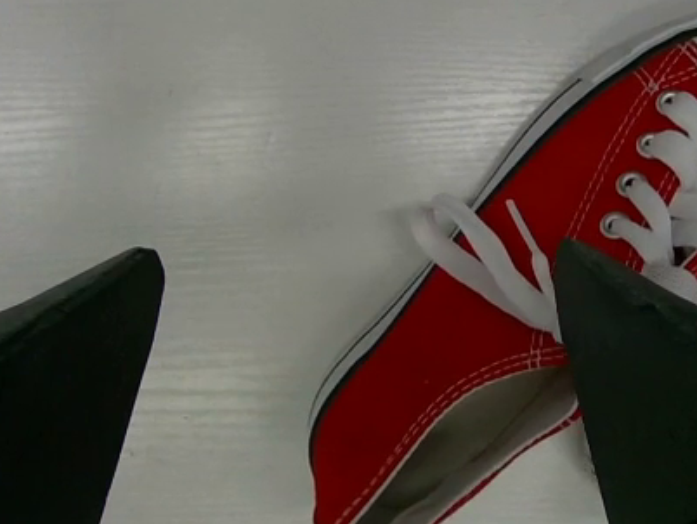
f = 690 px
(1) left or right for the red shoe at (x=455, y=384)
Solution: right
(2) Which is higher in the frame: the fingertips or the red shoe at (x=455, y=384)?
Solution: the fingertips
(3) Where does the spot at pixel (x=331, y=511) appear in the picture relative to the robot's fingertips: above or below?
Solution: below
